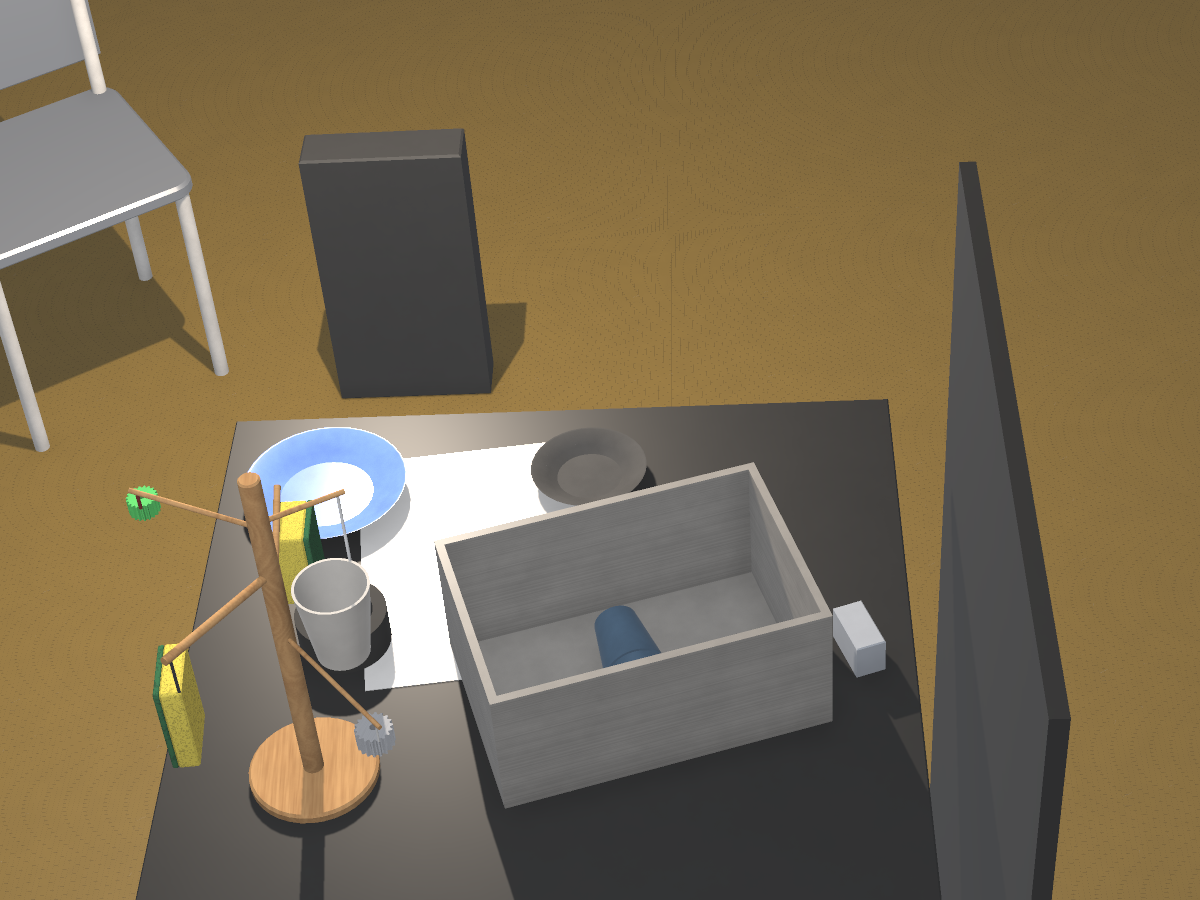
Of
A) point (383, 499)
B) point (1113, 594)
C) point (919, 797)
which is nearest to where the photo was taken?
point (919, 797)

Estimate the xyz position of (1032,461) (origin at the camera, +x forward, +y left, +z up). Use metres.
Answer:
(4.217, -0.791, -0.021)

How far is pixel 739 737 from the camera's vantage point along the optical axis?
2.556m

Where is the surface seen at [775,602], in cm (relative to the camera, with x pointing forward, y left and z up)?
(267.6, -20.4, -17.7)

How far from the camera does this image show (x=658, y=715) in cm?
249.3

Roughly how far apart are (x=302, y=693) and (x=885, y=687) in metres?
0.659

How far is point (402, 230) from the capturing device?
13.773 ft

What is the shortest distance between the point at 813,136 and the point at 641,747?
2.740 metres

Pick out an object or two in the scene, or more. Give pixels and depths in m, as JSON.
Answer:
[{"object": "sponge", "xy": [179, 709], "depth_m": 2.311}, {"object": "gear", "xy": [146, 505], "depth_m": 2.353}]

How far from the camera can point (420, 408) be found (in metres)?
4.441

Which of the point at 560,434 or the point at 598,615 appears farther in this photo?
the point at 560,434

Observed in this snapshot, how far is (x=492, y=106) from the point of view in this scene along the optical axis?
17.068ft

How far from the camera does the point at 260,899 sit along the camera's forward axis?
2452 mm

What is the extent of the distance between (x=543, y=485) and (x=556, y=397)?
156.7 centimetres

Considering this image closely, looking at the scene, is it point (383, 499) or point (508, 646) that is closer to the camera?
point (508, 646)

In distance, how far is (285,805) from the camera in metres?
2.528

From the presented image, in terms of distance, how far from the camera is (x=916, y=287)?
4.617m

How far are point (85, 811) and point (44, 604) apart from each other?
1.647 ft
